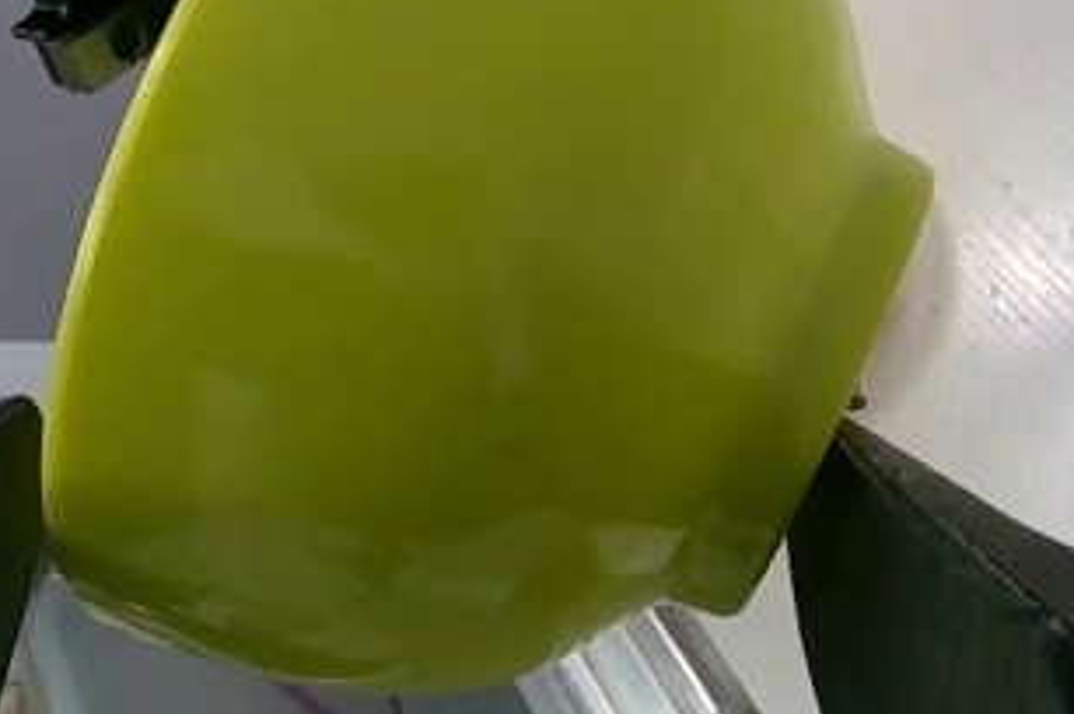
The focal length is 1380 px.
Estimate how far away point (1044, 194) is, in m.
0.454
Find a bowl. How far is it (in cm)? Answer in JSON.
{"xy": [505, 222], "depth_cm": 10.8}
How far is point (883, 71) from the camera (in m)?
0.510
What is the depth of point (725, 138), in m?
0.116
